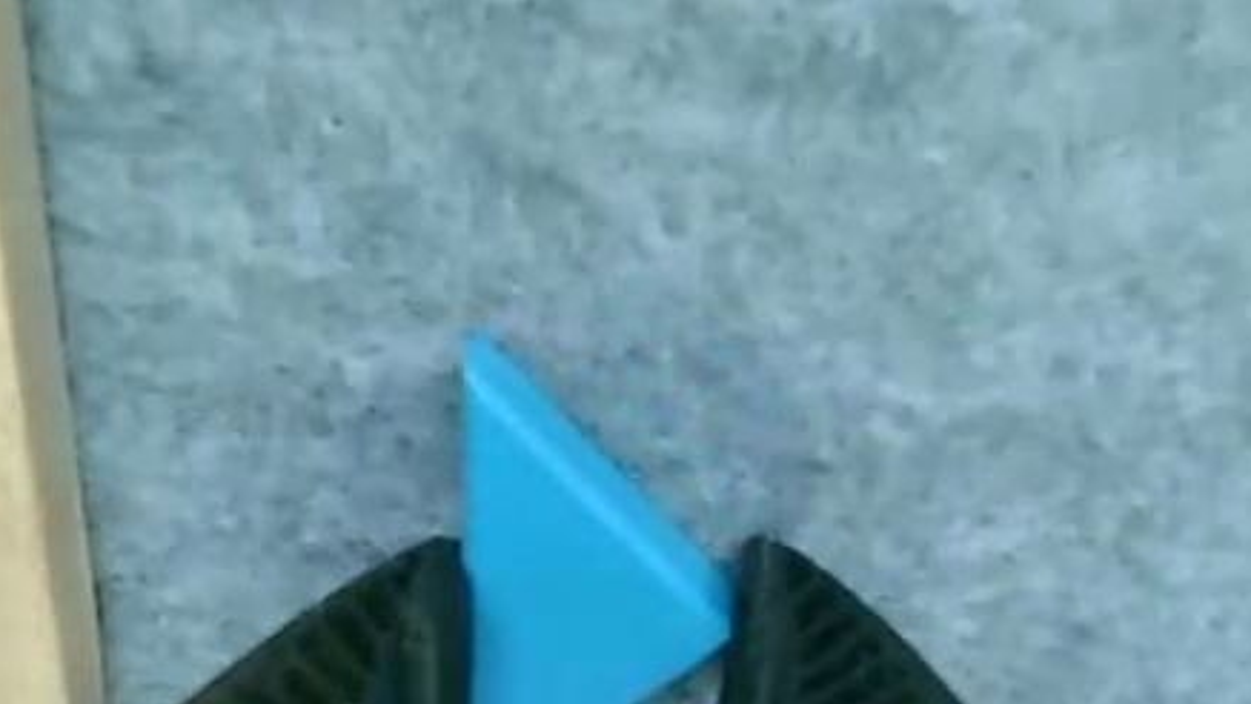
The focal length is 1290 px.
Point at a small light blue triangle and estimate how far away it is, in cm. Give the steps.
Pixel: (559, 502)
Endpoints: (468, 573), (720, 570)
Span in the image = √((720 - 468)² + (573 - 570)²) = 252 px
Physical span ≈ 2.2 cm
Depth = focal length × physical span / span in the image = 1290 × 2.2 / 252 = 11.3 cm
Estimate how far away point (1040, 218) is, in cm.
10.5
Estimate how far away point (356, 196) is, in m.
0.106
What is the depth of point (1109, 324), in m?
0.107
